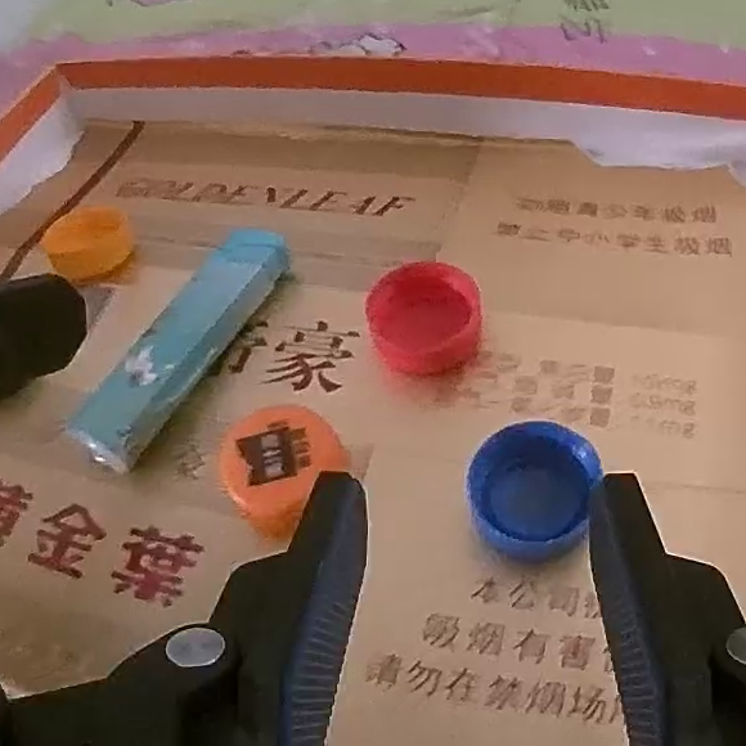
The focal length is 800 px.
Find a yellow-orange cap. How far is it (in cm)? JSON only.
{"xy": [91, 238], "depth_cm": 23.4}
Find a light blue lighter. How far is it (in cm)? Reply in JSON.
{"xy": [184, 353], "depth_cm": 19.9}
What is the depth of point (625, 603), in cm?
9.2
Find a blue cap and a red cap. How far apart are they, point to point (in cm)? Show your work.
Blue cap: at (534, 482), depth ≈ 17.7 cm
Red cap: at (425, 317), depth ≈ 21.0 cm
Difference in the image plane ≈ 4.6 cm
Depth difference = 21.0 − 17.7 = 3.3 cm
Distance = √(difference in the image plane² + depth difference²) = √(4.6² + 3.3²) = 5.7 cm
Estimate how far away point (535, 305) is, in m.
0.23
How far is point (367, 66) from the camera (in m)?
0.28
